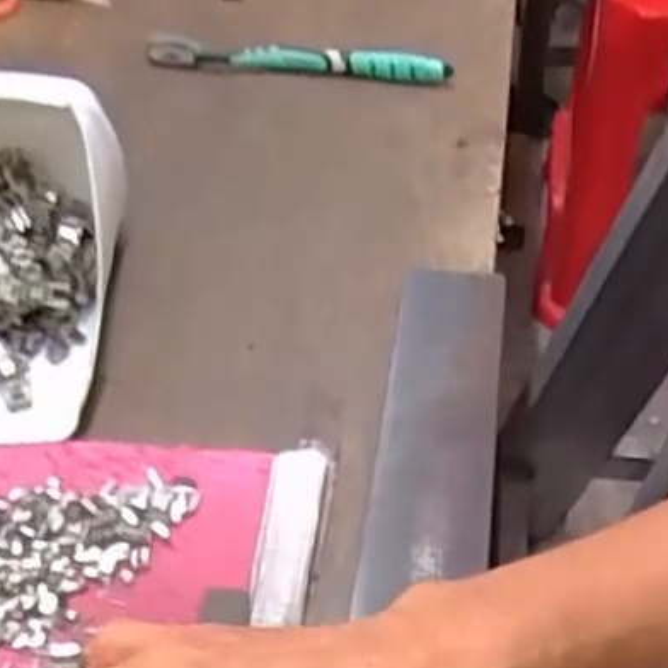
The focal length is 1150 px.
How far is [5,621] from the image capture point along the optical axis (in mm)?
427

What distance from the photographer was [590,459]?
1.135 meters

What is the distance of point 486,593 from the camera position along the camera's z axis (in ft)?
1.186

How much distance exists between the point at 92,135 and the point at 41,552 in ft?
0.650

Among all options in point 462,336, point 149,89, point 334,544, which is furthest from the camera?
point 149,89

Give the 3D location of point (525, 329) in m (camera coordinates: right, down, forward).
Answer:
(0.254, -0.006, 1.509)

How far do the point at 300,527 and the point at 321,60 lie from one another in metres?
0.337

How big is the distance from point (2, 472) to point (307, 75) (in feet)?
1.063

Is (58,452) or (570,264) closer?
(58,452)

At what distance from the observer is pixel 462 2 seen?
2.539ft

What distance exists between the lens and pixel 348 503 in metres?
0.470

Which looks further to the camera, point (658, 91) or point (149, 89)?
point (658, 91)

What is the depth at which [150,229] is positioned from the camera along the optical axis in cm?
59.0

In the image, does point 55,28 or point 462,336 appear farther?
point 55,28

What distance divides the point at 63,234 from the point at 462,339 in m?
0.199

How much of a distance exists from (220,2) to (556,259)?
0.834 m

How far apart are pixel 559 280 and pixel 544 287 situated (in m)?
0.023

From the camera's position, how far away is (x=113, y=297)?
55.9 cm

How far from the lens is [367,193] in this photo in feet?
1.972

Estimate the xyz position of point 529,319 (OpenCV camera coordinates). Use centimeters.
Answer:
(25.9, -1.9, 150.7)

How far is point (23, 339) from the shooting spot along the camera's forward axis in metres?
0.523

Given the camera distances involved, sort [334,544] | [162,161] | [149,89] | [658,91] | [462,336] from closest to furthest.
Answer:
[334,544] → [462,336] → [162,161] → [149,89] → [658,91]

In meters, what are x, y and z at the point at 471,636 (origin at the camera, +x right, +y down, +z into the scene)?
(0.041, 0.090, 0.346)
